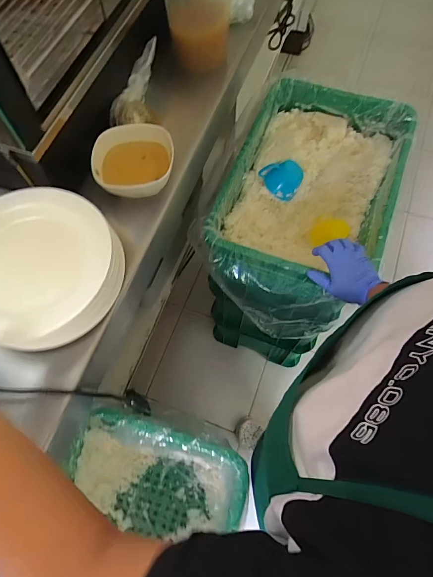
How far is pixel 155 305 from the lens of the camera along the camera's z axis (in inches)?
39.78

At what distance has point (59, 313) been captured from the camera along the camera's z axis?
488 mm

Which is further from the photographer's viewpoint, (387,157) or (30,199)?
(387,157)

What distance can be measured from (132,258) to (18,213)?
0.180m

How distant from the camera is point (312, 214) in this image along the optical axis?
94.1 centimetres

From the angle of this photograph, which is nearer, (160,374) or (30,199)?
(30,199)

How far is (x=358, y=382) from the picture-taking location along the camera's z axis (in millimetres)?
255

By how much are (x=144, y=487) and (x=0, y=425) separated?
558 mm

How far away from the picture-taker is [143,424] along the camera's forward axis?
0.578 metres

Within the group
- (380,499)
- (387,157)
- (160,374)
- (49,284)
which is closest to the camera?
(380,499)

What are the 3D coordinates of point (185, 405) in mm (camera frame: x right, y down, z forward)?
(-130, 487, 1418)

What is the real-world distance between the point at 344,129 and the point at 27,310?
0.843m

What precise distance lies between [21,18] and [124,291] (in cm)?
55.6

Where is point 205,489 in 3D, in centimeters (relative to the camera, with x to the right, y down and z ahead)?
(-2.5, 44.4, 74.3)

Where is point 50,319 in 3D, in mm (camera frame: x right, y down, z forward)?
(-235, 44, 482)

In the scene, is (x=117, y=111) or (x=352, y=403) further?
(x=117, y=111)

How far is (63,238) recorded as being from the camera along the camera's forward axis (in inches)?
20.71

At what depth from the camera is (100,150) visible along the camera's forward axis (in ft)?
2.031

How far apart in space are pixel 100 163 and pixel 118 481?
66.1 cm

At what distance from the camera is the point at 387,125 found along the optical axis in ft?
2.942

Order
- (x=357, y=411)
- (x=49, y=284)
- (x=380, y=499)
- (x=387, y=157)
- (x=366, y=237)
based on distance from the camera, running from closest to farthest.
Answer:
1. (x=380, y=499)
2. (x=357, y=411)
3. (x=49, y=284)
4. (x=366, y=237)
5. (x=387, y=157)

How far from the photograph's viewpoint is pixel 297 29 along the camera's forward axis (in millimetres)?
1949

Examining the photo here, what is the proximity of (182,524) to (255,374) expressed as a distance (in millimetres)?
842
